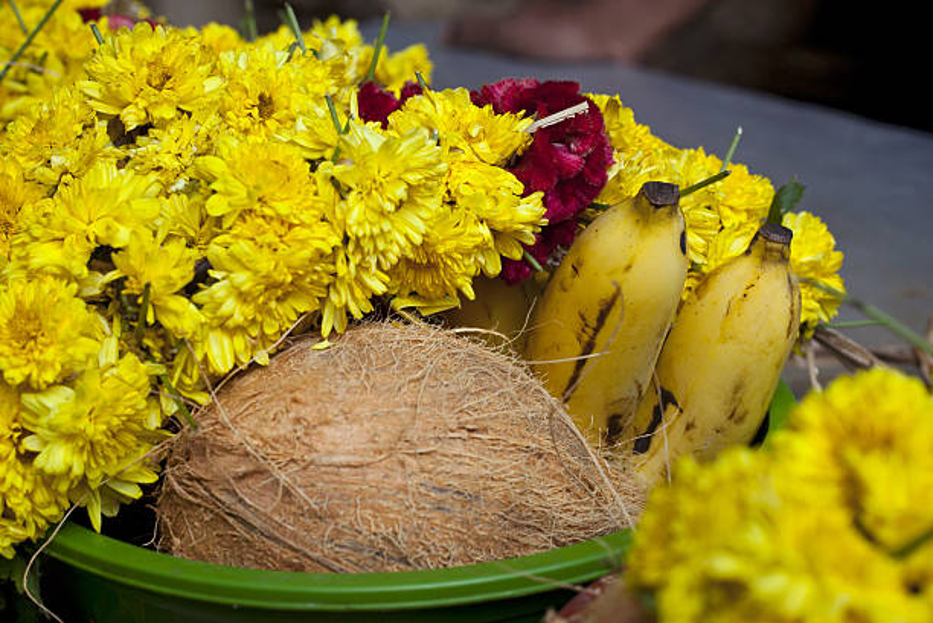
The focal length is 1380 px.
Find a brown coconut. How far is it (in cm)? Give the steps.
Pixel: (383, 460)
Endpoints: (168, 469), (630, 479)
Span in pixels = √((630 − 168)² + (479 − 469)²) = 462 px
Real span ≈ 13.8 cm
Depth = focal length × real span ÷ span in pixels = 1380 × 13.8 ÷ 462 = 41.2 cm
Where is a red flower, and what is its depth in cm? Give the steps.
Pixel: (554, 157)
Endpoints: (546, 83), (563, 246)
Span in pixels = √((563 − 546)² + (246 − 83)²) = 164 px
Real span ≈ 5.4 cm
Depth = focal length × real span ÷ span in pixels = 1380 × 5.4 ÷ 164 = 45.4 cm
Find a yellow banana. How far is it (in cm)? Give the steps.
Pixel: (718, 358)
Endpoints: (648, 483), (788, 230)
Span in pixels = √((788 − 648)² + (483 − 230)²) = 289 px
Real span ≈ 9.5 cm
Depth = focal length × real span ÷ span in pixels = 1380 × 9.5 ÷ 289 = 45.4 cm
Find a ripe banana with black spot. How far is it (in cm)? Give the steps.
Pixel: (610, 309)
Endpoints: (577, 422), (656, 182)
Span in pixels = √((656 − 577)² + (422 − 182)²) = 253 px
Real span ≈ 8.1 cm
Depth = focal length × real span ÷ span in pixels = 1380 × 8.1 ÷ 253 = 44.2 cm
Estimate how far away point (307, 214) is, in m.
0.416
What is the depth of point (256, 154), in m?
0.417
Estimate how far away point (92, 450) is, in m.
0.405
